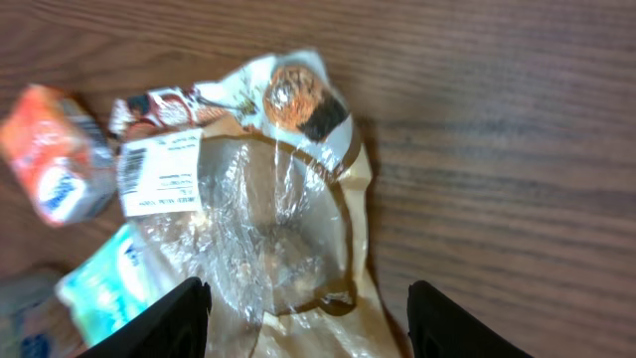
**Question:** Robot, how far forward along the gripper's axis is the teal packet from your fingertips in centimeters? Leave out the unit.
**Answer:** 7

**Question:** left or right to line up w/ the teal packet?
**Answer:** left

